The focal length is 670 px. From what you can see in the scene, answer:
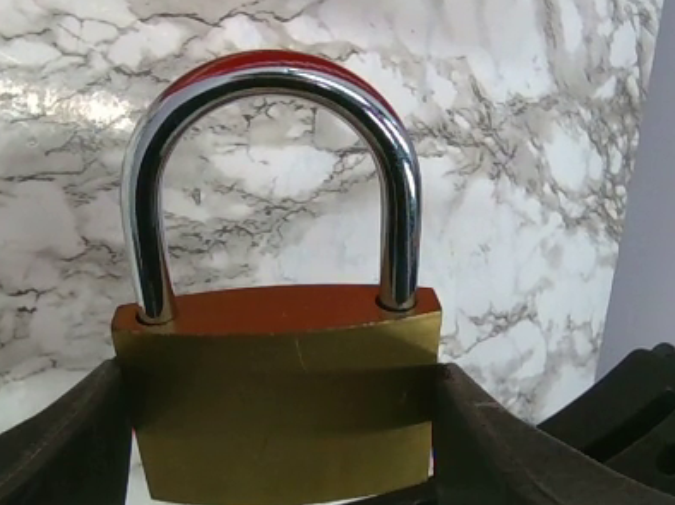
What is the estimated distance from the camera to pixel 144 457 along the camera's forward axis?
140 mm

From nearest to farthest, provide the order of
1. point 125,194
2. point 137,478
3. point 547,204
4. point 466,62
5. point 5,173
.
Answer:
point 125,194, point 5,173, point 137,478, point 466,62, point 547,204

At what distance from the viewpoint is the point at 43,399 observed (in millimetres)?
246

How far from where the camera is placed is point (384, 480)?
0.148 meters

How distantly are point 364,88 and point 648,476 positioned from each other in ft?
0.341

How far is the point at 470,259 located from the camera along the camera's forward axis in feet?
1.490

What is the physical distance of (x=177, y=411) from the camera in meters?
0.136

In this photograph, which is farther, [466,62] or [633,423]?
[466,62]

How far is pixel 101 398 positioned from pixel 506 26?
39.7 cm

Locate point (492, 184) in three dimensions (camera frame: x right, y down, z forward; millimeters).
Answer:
(105, -46, 461)

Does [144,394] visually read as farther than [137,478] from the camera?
No

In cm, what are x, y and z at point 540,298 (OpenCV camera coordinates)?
(16.3, 3.8, 54.4)

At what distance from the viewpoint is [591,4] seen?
20.81 inches

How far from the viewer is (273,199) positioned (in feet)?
1.042

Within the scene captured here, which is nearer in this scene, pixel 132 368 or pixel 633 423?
pixel 132 368

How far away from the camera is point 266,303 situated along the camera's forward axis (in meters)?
0.138

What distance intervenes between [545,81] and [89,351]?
377 mm

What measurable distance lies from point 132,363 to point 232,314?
0.022 m

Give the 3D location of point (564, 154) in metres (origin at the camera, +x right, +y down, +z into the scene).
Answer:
(0.177, -0.075, 0.534)

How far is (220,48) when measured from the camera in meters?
0.284

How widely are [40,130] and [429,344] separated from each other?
0.166 m

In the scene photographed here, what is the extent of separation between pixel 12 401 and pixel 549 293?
0.430 meters

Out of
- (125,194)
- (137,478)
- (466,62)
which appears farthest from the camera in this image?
(466,62)
